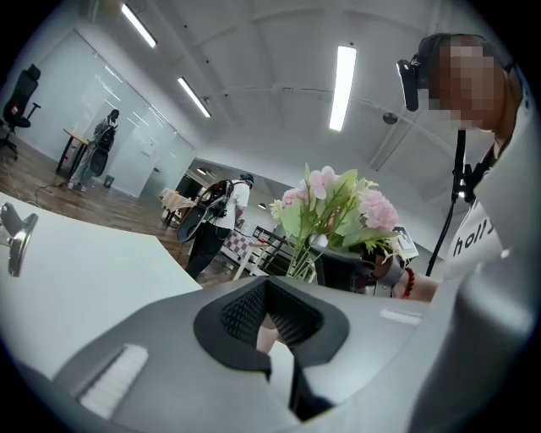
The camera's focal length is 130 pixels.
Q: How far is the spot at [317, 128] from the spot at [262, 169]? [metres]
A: 1.76
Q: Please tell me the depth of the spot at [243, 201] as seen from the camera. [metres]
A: 1.39
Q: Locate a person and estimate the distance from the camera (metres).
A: [212, 224], 1.33m
